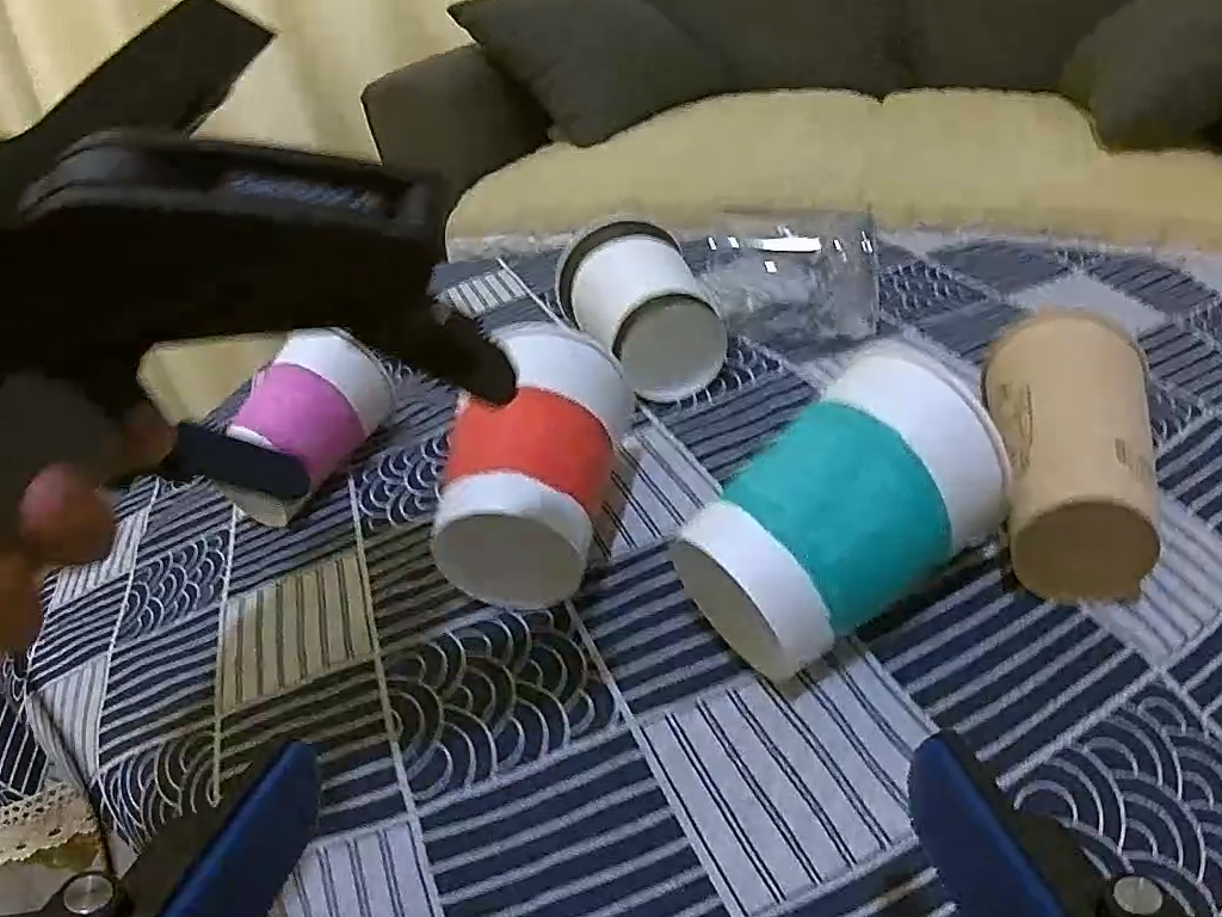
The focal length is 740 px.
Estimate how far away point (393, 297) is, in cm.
13.9
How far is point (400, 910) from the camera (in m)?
0.18
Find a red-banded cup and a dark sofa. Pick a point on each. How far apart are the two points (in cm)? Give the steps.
Red-banded cup: pixel (526, 477), depth: about 24.0 cm
Dark sofa: pixel (878, 60), depth: about 96.6 cm
Offset across the image: about 91.4 cm
Depth offset = 96.6 - 24.0 = 72.6 cm
Total distance = sqrt(offset across the image^2 + depth offset^2) = sqrt(91.4^2 + 72.6^2) = 116.7 cm
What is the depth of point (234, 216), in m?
0.11
